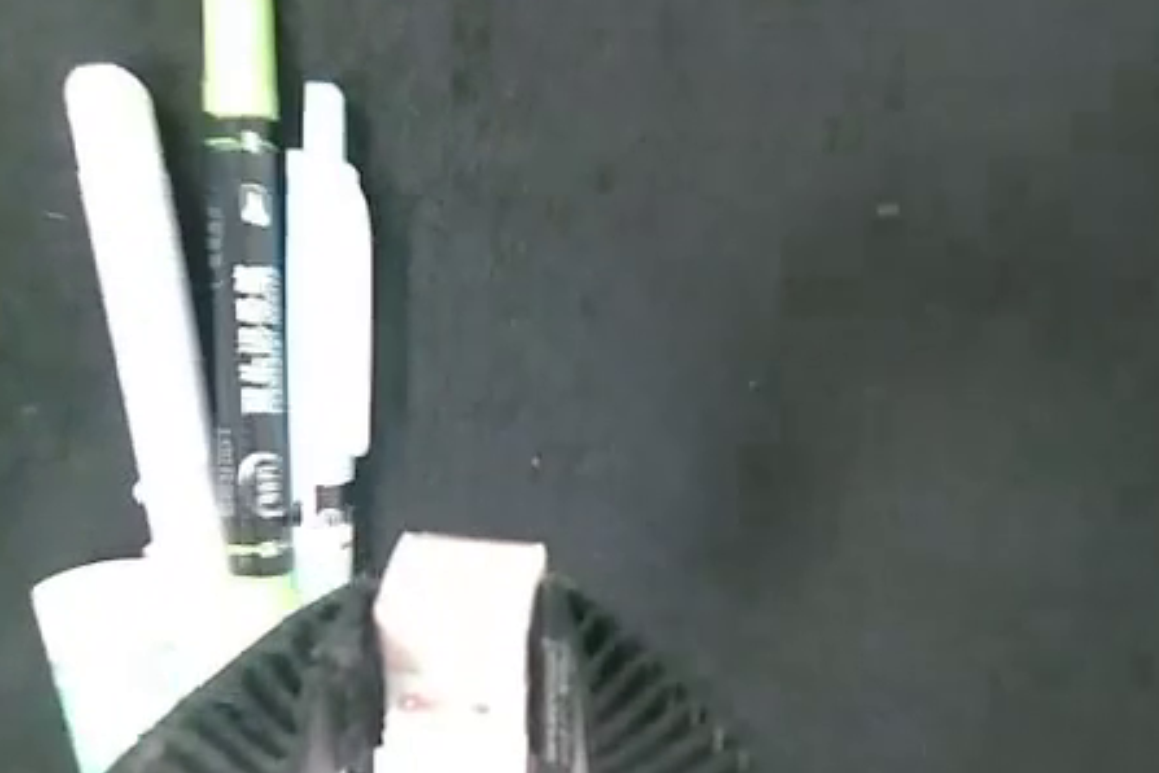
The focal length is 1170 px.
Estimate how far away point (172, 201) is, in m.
0.194
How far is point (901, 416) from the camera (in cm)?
20.3
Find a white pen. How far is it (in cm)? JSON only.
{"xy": [327, 214], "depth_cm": 18.4}
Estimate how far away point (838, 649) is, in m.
0.214
